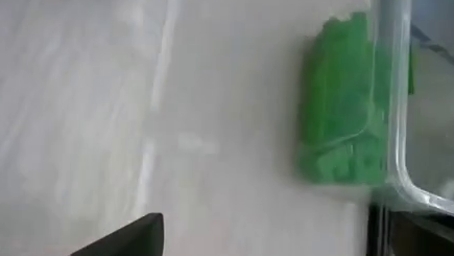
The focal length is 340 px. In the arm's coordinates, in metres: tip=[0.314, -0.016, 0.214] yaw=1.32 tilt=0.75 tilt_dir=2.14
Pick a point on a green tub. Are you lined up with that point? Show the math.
Green tub: pixel (345, 117)
Where the gripper would land if lowered vertically: (119, 231)
Gap right in the picture ≈ 0.209 m
Gap up in the picture ≈ 0.121 m
Picture right, in the arm's axes = (cos(yaw), sin(yaw)) = (cos(1.32), sin(1.32)) = (0.248, 0.969)
Picture up, in the arm's axes = (-sin(yaw), cos(yaw)) = (-0.969, 0.248)
Move = gap right × picture right + gap up × picture up = 0.209 × (0.248, 0.969) + 0.121 × (-0.969, 0.248) = (-0.065, 0.233) m
New position = tip + move = (0.314, -0.016) + (-0.065, 0.233) = (0.249, 0.217) m
Length of the move = √((-0.065)² + 0.233²) = 0.242 m
Lined up (within 0.02 m)? 0.242 ≥ 0.02, so no
